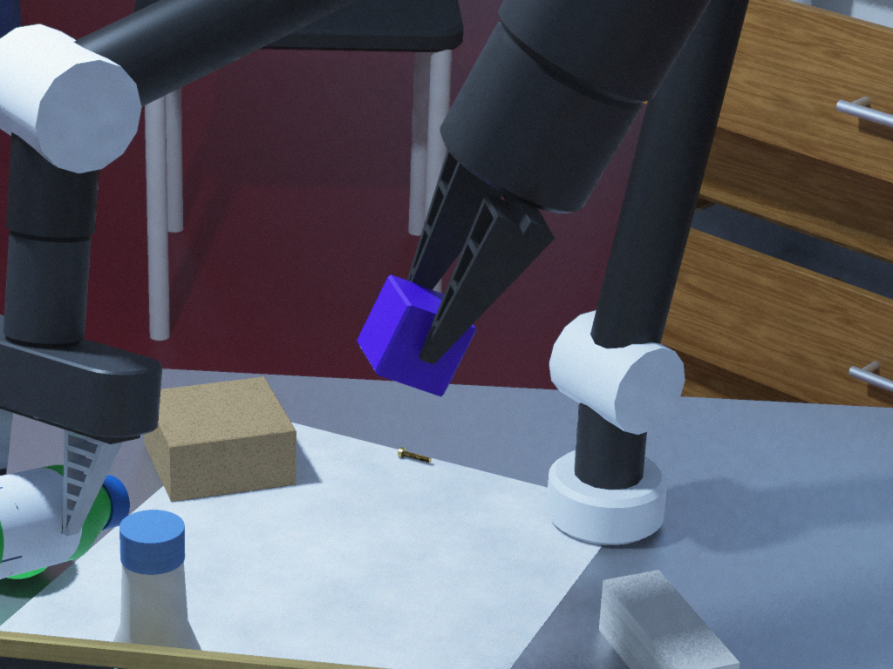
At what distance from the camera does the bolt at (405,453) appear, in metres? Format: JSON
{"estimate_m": 1.54}
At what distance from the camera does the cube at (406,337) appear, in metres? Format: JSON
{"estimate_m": 0.90}
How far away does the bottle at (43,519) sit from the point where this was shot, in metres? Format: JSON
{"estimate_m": 1.16}
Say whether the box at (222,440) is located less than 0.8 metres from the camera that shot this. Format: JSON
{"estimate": false}
